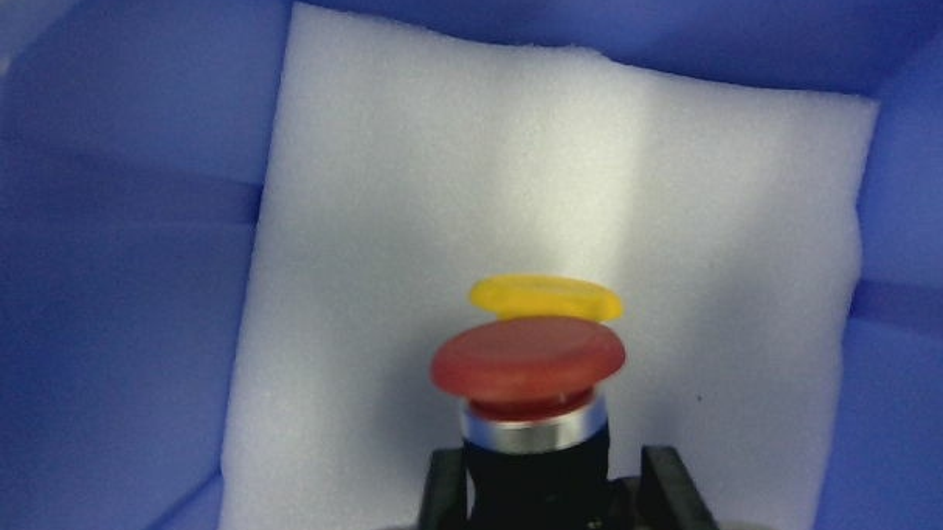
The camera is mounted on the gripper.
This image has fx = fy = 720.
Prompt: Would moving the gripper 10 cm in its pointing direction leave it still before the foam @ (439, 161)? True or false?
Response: false

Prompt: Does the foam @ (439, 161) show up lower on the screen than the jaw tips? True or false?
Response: false

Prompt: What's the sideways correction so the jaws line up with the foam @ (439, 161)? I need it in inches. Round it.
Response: left 1 in

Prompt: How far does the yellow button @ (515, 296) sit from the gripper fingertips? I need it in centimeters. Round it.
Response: 5 cm

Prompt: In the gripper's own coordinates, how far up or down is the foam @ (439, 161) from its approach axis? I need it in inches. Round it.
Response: up 3 in

